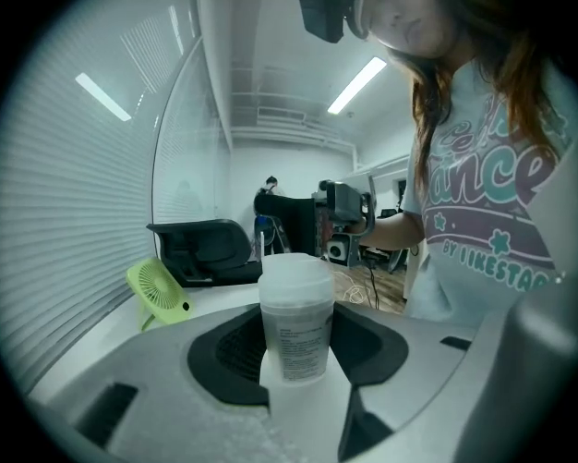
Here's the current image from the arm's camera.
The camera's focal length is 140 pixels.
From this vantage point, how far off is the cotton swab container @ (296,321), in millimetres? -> 77 millimetres
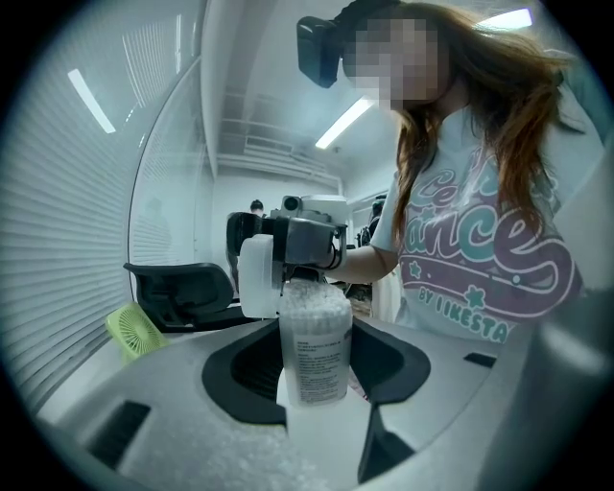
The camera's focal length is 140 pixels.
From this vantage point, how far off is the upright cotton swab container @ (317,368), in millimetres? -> 78 millimetres
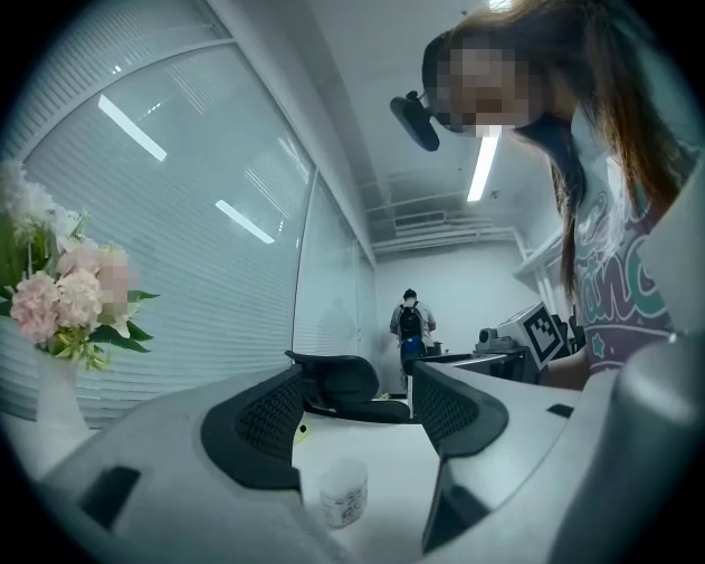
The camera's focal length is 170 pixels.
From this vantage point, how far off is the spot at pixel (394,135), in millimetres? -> 1711 millimetres
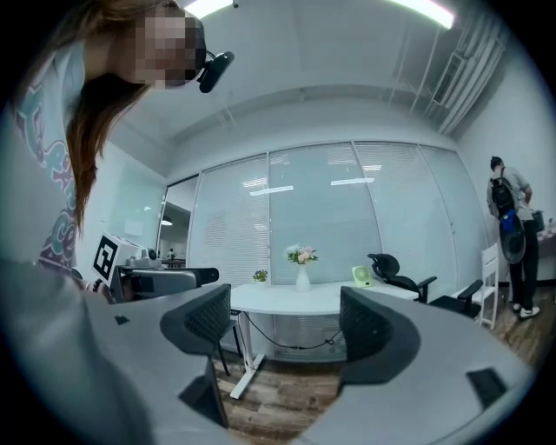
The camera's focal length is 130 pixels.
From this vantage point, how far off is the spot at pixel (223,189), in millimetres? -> 1600 millimetres
